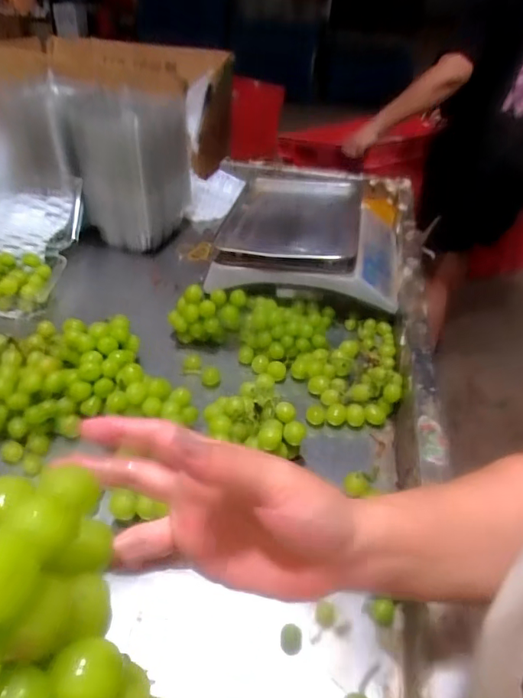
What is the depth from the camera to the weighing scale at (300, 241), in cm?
91.7
